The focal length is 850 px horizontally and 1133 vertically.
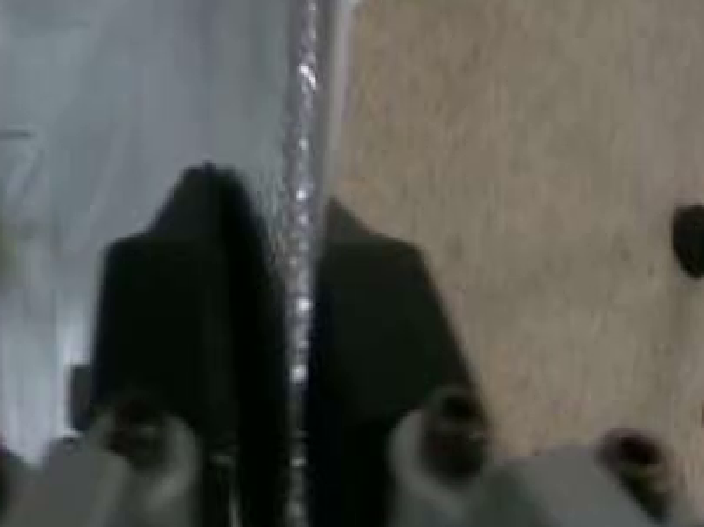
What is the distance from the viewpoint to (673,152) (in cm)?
49.1

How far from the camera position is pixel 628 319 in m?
0.453

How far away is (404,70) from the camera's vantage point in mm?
415

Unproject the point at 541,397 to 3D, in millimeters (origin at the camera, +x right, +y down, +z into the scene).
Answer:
(83, 45, 418)

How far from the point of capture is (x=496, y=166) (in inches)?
16.90

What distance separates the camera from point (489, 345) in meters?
0.409

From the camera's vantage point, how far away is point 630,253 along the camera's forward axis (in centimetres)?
46.2

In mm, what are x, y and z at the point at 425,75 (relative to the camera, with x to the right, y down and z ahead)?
(33, -68, 420)

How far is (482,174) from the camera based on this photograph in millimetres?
425

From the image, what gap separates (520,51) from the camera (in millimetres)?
451

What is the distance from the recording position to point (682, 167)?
493 millimetres
